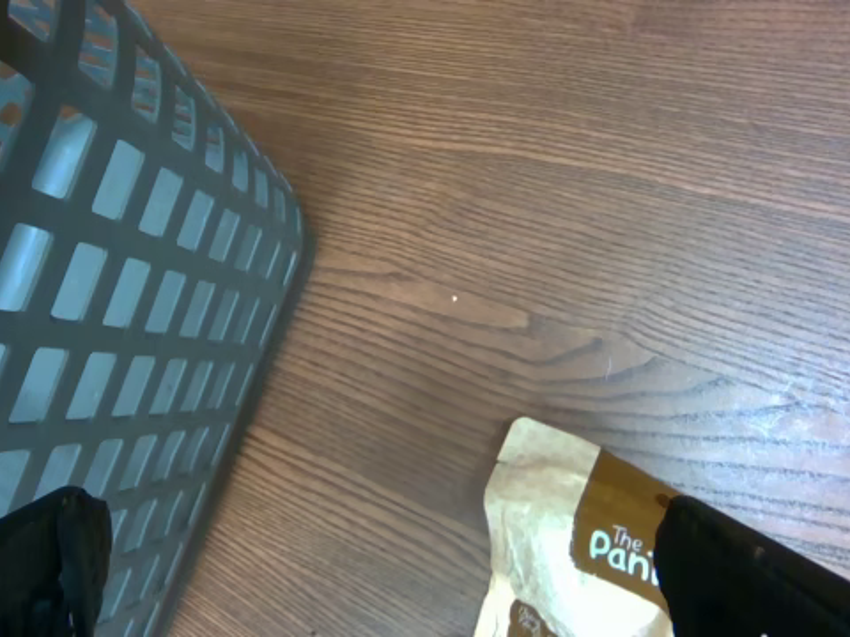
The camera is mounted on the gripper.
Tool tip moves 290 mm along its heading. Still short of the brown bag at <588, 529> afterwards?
no
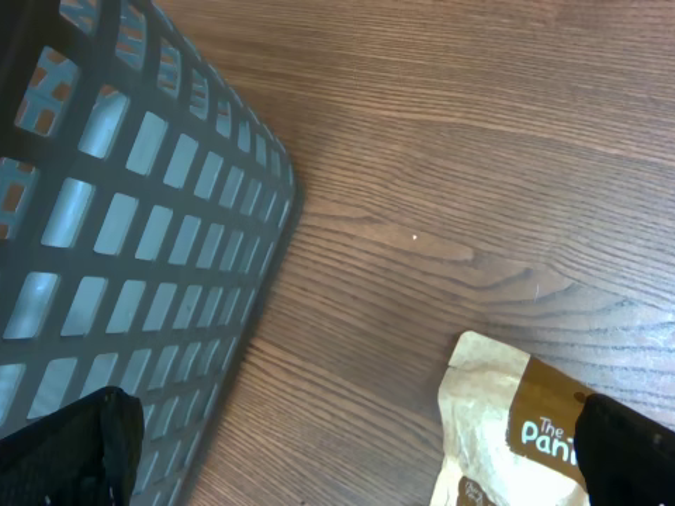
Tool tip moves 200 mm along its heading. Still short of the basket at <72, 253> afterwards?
no
